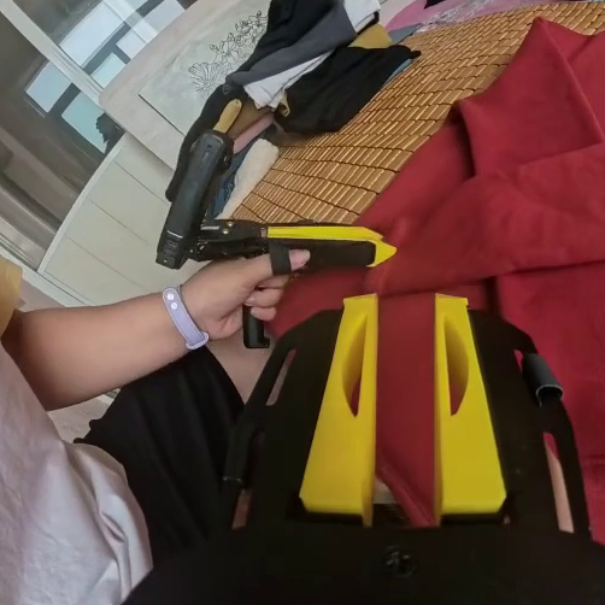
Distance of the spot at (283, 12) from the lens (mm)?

672 mm

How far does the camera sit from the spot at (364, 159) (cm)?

55.1 cm

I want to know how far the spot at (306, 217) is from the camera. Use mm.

589 mm

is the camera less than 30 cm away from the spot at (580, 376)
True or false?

True

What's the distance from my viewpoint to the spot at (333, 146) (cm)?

69.4 cm

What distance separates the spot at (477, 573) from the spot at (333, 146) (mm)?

759 mm

